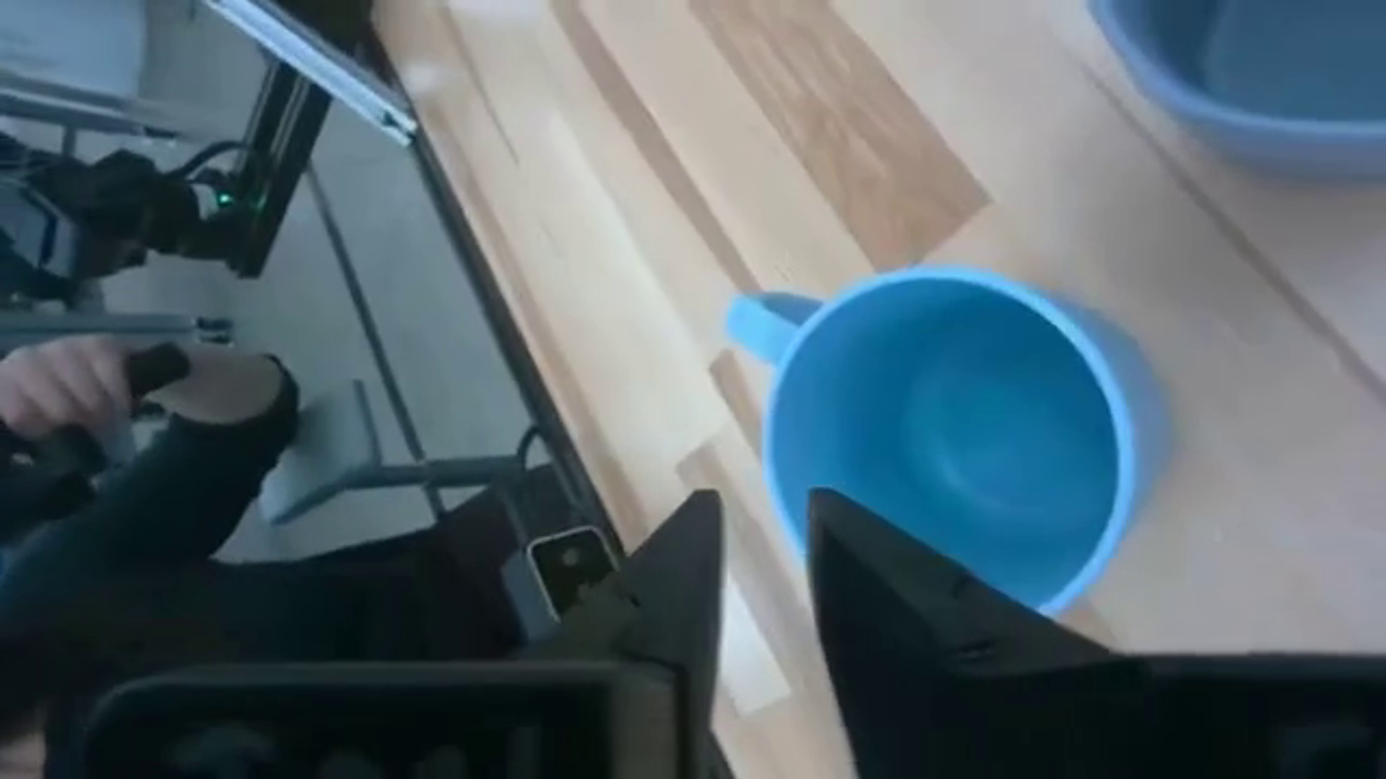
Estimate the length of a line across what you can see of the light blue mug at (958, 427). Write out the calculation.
Actual span ≈ 8.5 cm
Edges: (777, 379), (1153, 479)
Apparent span = √((1153 - 777)² + (479 - 379)²) = 389 px
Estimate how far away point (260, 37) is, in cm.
44.2
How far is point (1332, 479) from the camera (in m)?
0.18
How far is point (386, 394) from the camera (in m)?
2.23
